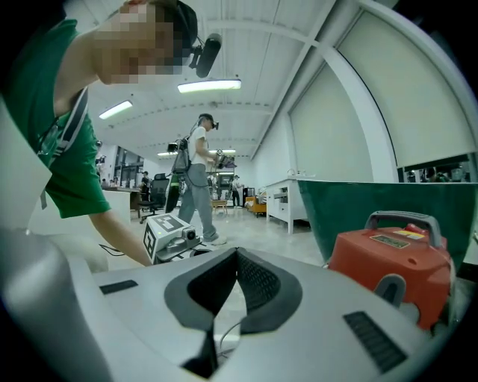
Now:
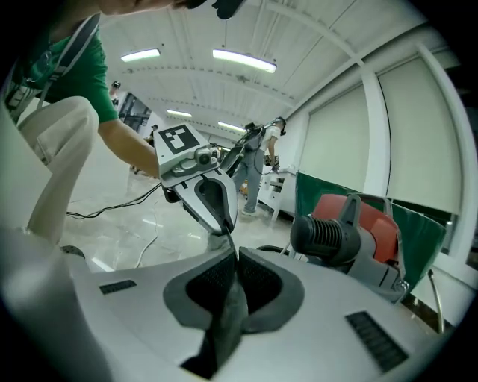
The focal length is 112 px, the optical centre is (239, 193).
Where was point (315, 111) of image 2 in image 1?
[293, 109]
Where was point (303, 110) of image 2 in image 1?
[281, 113]
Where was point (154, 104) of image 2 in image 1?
[144, 151]
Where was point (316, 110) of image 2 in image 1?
[293, 107]
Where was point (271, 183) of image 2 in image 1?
[275, 197]
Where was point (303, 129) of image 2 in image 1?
[288, 130]
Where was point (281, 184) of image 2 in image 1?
[286, 194]
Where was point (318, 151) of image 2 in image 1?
[311, 147]
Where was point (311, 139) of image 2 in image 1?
[299, 137]
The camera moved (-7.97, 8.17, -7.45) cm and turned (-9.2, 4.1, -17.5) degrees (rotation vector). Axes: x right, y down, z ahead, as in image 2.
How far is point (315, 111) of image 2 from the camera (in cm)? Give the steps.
Match in image 1: (293, 109)
Lens distortion: too large to triangulate
Depth by eye ≈ 195.1 cm
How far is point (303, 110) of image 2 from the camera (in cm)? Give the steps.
Match in image 1: (281, 113)
Lens distortion: too large to triangulate
Depth by eye ≈ 216.0 cm
